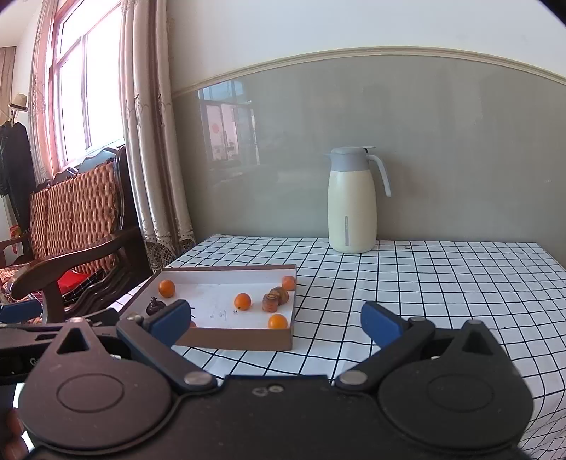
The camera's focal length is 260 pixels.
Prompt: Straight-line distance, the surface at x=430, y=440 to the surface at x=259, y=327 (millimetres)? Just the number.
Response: 425

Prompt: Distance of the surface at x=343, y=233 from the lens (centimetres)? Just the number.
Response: 65.9

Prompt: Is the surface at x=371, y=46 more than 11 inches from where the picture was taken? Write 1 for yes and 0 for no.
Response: 1

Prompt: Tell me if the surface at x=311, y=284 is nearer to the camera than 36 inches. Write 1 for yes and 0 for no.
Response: 1

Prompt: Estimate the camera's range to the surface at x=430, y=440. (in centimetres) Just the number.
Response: 3.2

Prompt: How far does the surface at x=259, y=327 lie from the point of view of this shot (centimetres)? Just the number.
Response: 43.8

